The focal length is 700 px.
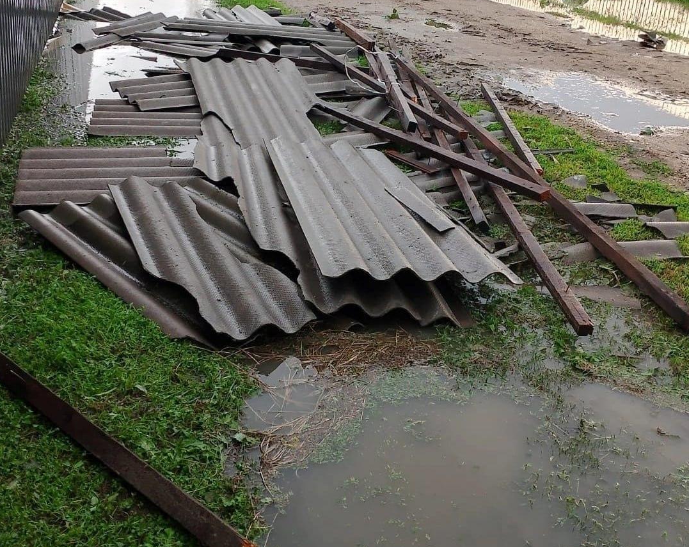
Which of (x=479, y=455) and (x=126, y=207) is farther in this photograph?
(x=126, y=207)

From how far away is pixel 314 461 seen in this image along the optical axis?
3.82m

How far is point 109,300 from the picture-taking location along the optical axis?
15.4 feet

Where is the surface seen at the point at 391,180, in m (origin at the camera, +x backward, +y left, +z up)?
(-6.48, -0.44, 0.86)

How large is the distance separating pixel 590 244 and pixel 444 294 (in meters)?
1.78

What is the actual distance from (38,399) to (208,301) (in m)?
1.27

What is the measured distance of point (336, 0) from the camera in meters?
18.4

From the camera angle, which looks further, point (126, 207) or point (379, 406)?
point (126, 207)

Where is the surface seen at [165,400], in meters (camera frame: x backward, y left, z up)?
(-4.00, 1.02, -0.73)

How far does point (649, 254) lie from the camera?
6.15m

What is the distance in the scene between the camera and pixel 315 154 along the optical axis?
687 cm

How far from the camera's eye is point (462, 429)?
4.15 metres

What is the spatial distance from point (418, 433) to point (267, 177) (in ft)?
10.2

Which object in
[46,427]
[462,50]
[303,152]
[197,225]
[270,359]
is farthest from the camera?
[462,50]

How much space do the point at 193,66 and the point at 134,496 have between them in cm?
766

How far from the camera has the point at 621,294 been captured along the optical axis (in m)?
5.60

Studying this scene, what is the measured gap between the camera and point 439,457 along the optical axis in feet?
12.9

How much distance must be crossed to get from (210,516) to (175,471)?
19.8 inches

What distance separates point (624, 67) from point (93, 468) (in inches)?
493

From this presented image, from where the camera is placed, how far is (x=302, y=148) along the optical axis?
697cm

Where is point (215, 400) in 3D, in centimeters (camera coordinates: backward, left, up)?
(-407, 75, -74)

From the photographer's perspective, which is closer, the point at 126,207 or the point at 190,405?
the point at 190,405

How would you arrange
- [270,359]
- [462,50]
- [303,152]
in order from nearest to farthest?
[270,359]
[303,152]
[462,50]
